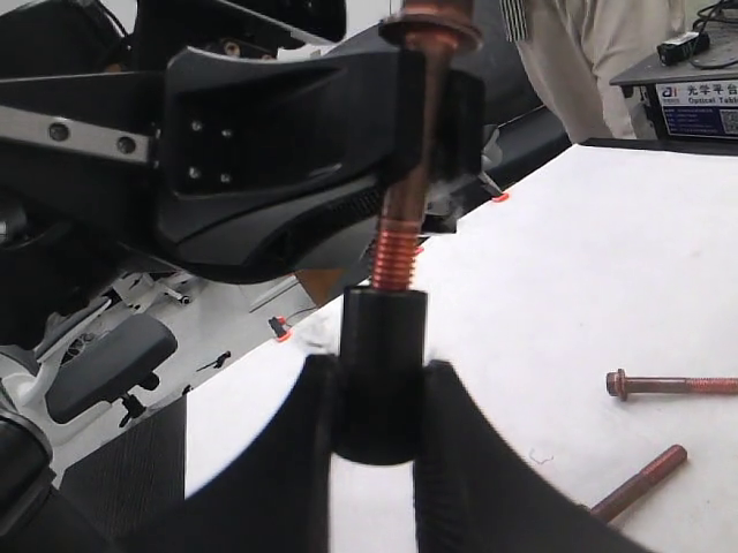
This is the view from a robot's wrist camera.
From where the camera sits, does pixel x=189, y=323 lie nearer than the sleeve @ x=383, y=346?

No

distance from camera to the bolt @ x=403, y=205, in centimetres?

About 11.2 cm

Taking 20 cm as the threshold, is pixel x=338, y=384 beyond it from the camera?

No

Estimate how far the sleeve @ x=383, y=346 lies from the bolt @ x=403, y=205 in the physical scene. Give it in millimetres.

About 28 mm

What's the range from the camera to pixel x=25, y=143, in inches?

About 5.1 in

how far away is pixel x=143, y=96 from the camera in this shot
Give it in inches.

About 5.9 in

